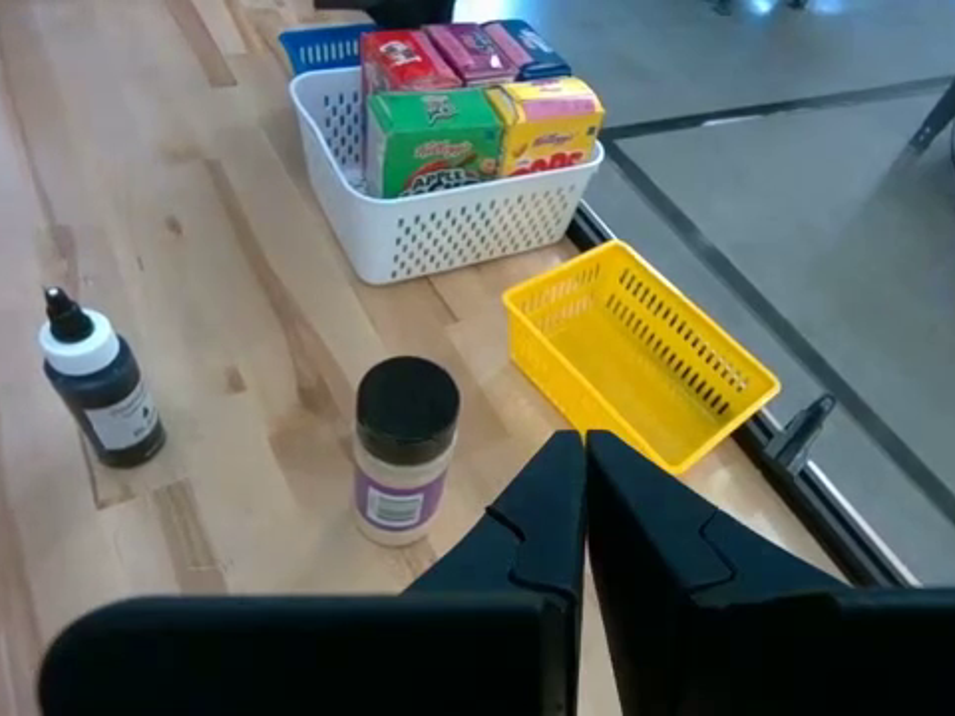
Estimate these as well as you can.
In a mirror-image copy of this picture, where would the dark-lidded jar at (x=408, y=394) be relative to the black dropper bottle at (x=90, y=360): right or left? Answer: left
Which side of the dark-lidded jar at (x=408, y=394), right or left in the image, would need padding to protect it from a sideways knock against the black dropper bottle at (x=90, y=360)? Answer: left
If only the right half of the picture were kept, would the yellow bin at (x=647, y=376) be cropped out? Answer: no
